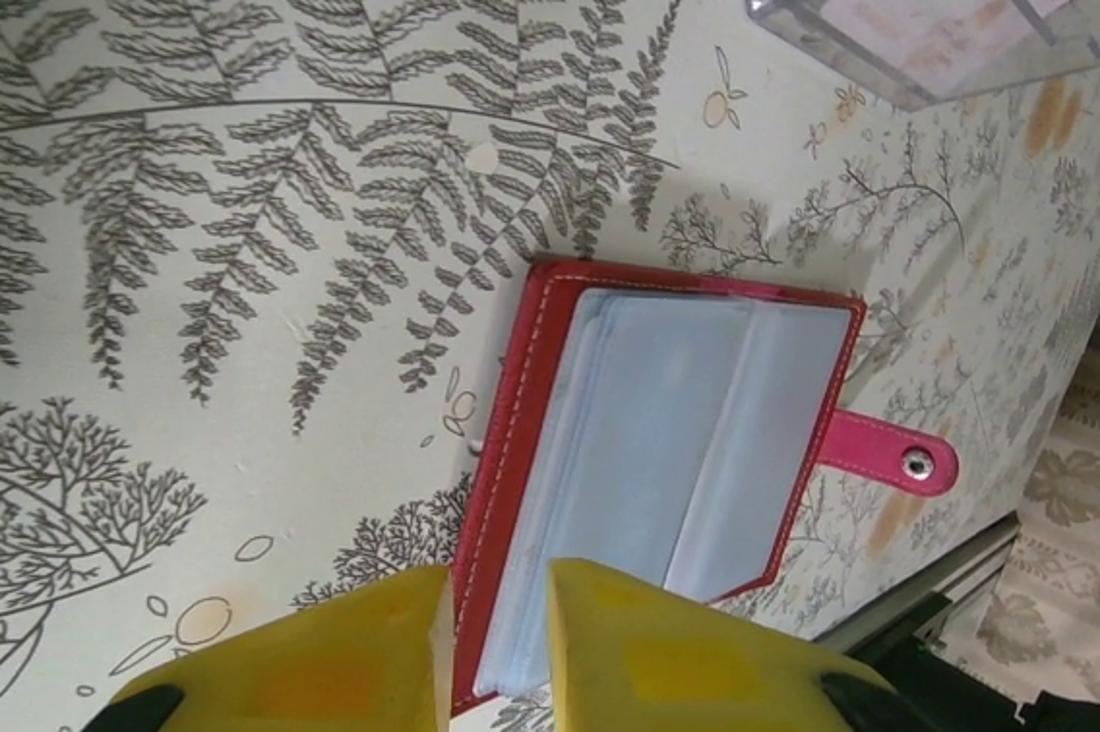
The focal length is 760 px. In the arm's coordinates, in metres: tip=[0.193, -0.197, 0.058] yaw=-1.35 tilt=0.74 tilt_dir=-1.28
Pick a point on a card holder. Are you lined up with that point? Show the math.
Card holder: pixel (674, 438)
Spot straight below the gripper: (312, 451)
Gap right in the picture ≈ 0.087 m
Gap up in the picture ≈ -0.029 m
Picture right, in the arm's axes = (cos(yaw), sin(yaw)) = (cos(-1.35), sin(-1.35)) = (0.219, -0.976)
Picture up, in the arm's axes = (-sin(yaw), cos(yaw)) = (0.976, 0.219)
Move = gap right × picture right + gap up × picture up = 0.087 × (0.219, -0.976) + (-0.029) × (0.976, 0.219) = (-0.009, -0.091) m
New position = tip + move = (0.193, -0.197) + (-0.009, -0.091) = (0.184, -0.288) m
Length of the move = √((-0.009)² + (-0.091)²) = 0.091 m
Lined up (within 0.02 m)? 0.091 ≥ 0.02, so no
